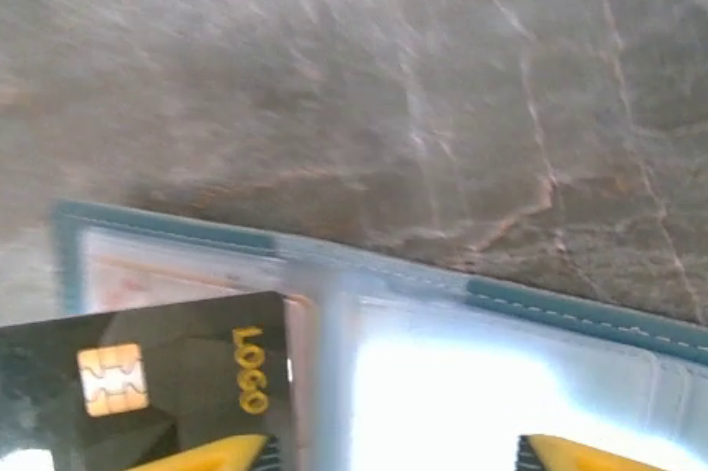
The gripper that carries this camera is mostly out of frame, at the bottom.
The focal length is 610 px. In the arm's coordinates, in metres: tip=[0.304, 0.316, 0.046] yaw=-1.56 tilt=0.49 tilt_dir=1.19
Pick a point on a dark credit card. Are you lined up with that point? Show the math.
Dark credit card: pixel (79, 386)
Going straight down, the gripper lands at: (447, 396)
Error right in the picture ≈ -0.045 m
Error up in the picture ≈ 0.011 m
Picture right, in the arm's axes = (cos(yaw), sin(yaw)) = (cos(-1.56), sin(-1.56)) = (0.011, -1.000)
Picture up, in the arm's axes = (-sin(yaw), cos(yaw)) = (1.000, 0.011)
Move = error right × picture right + error up × picture up = -0.045 × (0.011, -1.000) + 0.011 × (1.000, 0.011) = (0.011, 0.045) m
Target = tip + move = (0.304, 0.316) + (0.011, 0.045) = (0.315, 0.361) m
Distance to move = √(0.011² + 0.045²) = 0.046 m
Lined up (within 0.02 m)? 0.046 ≥ 0.02, so no
